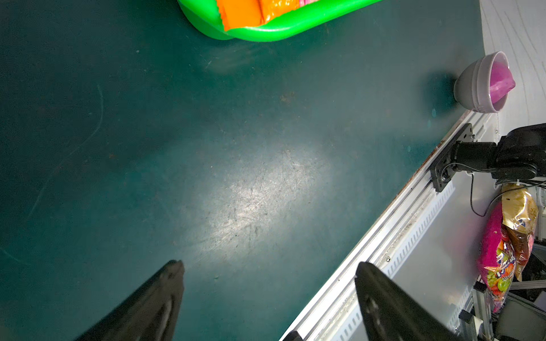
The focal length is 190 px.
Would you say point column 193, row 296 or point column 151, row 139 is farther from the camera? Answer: Point column 193, row 296.
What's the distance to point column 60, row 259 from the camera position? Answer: 15.3 cm.
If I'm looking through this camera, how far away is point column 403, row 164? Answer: 36.8 cm.
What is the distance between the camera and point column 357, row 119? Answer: 29.8 cm.
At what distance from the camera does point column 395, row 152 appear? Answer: 35.3 cm.
